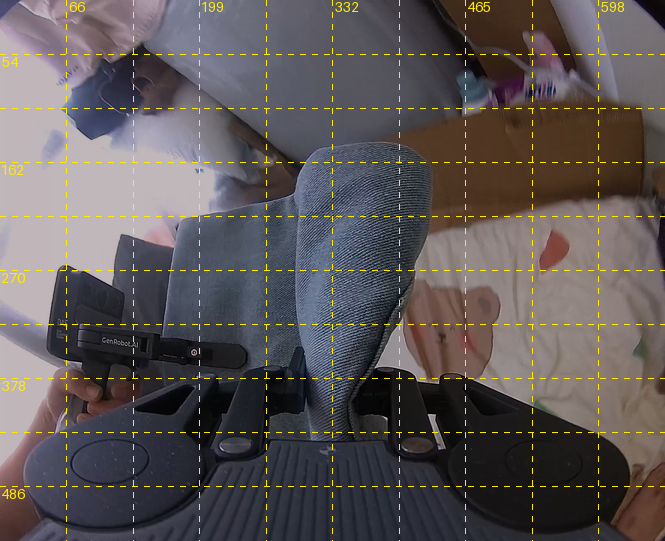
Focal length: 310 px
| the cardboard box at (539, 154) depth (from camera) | 402 millimeters |
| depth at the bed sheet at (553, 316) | 384 millimeters |
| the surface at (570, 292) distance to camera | 371 millimeters |
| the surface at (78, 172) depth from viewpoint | 704 millimeters |
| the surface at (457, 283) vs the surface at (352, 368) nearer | the surface at (352, 368) |
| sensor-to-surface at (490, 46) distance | 471 millimeters |
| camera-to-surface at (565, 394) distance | 320 millimeters |
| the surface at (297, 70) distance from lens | 506 millimeters |
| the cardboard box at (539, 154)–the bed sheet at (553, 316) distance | 271 millimeters |
